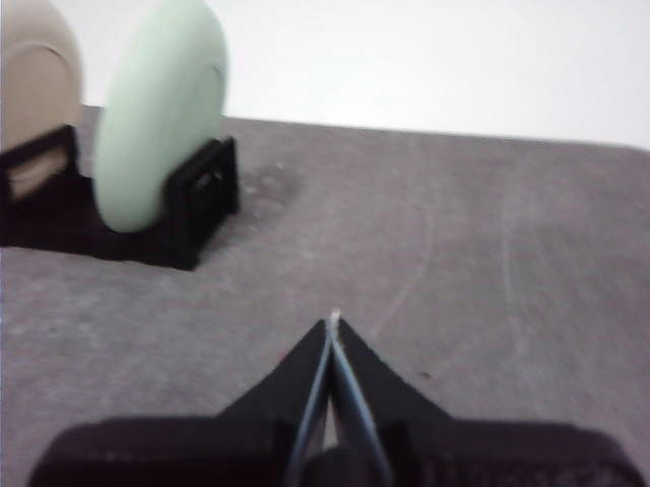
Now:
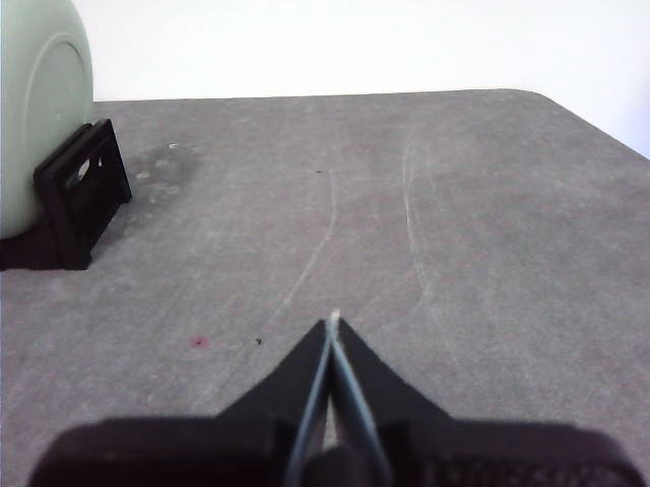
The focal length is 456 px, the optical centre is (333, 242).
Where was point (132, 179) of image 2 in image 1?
[241, 192]
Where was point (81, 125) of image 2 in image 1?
[209, 140]
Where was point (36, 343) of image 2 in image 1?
[143, 332]
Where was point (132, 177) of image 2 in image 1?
[241, 190]
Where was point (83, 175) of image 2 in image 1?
[204, 184]
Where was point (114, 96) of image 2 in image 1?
[232, 114]
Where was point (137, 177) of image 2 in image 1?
[245, 190]
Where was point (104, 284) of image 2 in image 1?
[207, 287]
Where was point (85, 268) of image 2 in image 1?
[192, 269]
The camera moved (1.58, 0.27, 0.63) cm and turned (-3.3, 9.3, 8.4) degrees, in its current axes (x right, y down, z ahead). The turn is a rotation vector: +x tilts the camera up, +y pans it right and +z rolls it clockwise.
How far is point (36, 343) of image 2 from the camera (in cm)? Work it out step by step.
Match in image 1: (143, 332)
Lens distortion: small
With the camera's turn undone = (143, 332) rotated by (3.3, -9.3, -8.4) degrees = (67, 346)
Disparity in x = 67 − 36 = 31 px
Pixels from centre = 67 − 333 = -266 px
Depth = (focal length × move right − pixels from centre × move ahead) / disparity = (456 × 1.58 − (-266) × 0.63) / 31 = (720.48 − (-167.58)) / 31 = 888.06 / 31 = 28.6 cm
